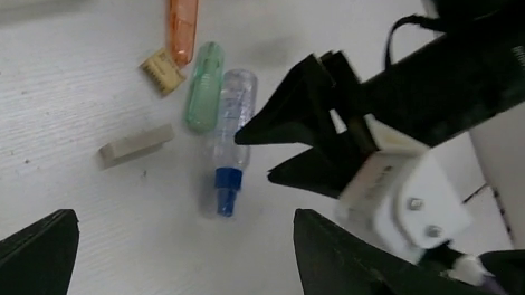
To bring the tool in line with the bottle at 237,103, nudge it right.
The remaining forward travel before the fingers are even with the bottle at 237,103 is 20.0 centimetres.
